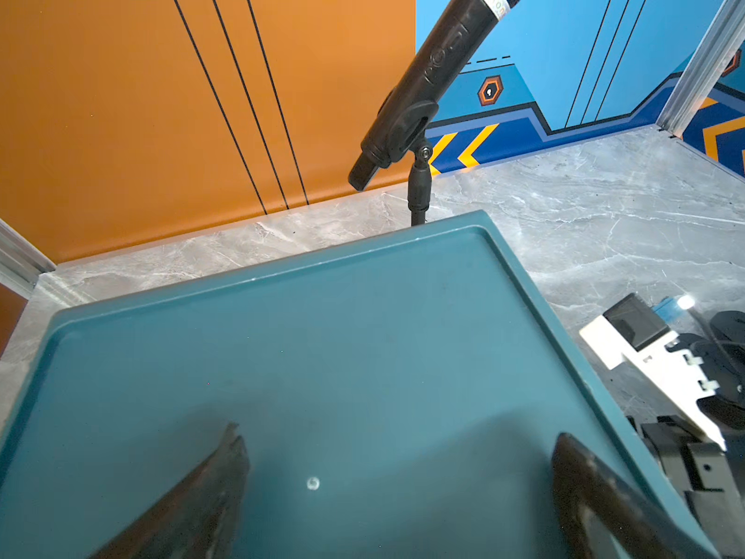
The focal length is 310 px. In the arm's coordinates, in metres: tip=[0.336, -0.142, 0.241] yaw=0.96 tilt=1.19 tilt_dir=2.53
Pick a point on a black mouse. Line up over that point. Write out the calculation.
Black mouse: at (742, 404)
Going straight down, the gripper lands at: (403, 460)
Gap right in the picture ≈ 0.319 m
Gap up in the picture ≈ 0.082 m
Picture right, in the arm's axes = (cos(yaw), sin(yaw)) = (cos(0.96), sin(0.96)) = (0.574, 0.819)
Picture up, in the arm's axes = (-sin(yaw), cos(yaw)) = (-0.819, 0.574)
Move = gap right * picture right + gap up * picture up = 0.319 * (0.574, 0.819) + 0.082 * (-0.819, 0.574) = (0.116, 0.308) m
Goal = tip + move = (0.336, -0.142) + (0.116, 0.308) = (0.452, 0.166) m
Distance to move = sqrt(0.116^2 + 0.308^2) = 0.329 m
Lined up before moving (within 0.02 m)? 0.329 >= 0.02, so no
